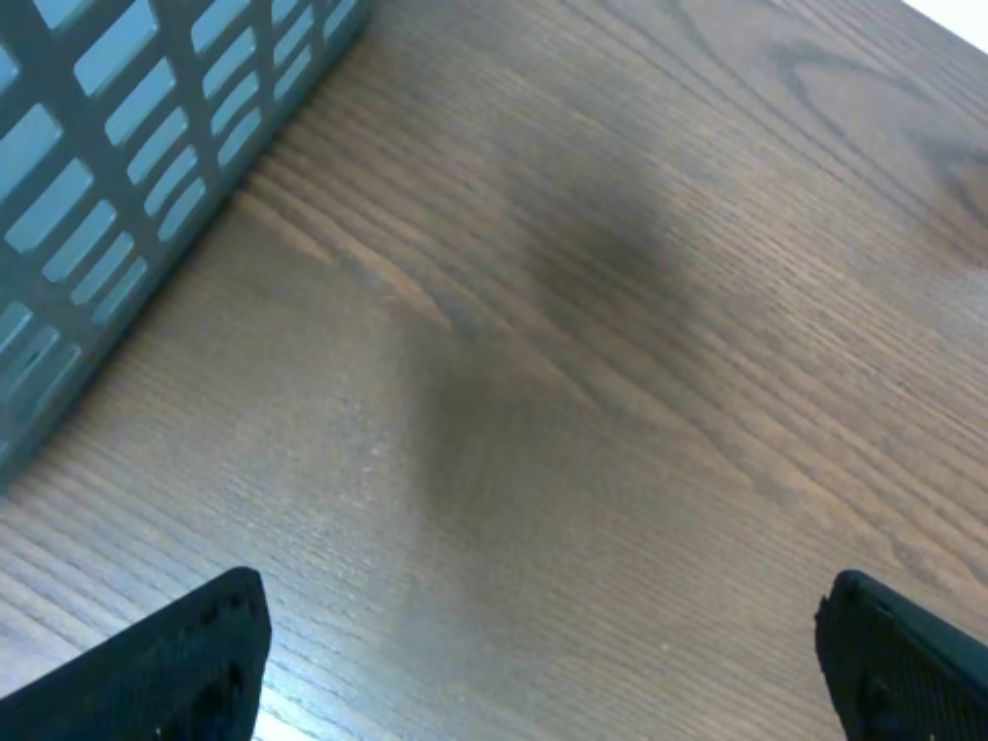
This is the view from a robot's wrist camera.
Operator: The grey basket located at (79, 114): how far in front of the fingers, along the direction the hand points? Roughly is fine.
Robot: 96 mm in the pointing direction.
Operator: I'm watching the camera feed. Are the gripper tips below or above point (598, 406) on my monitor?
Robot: In the frame, the gripper tips are below point (598, 406).
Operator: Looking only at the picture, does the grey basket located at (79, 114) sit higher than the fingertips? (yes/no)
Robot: Yes.
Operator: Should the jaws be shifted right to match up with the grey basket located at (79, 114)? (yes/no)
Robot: No
